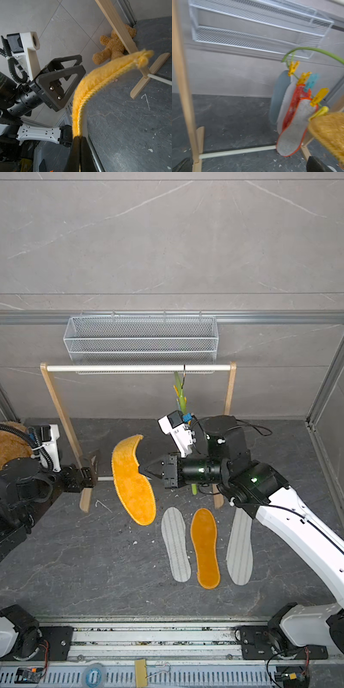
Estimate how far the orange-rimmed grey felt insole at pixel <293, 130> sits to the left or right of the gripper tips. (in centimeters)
14.1 cm right
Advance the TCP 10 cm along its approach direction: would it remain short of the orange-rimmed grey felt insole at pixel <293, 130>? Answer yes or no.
yes
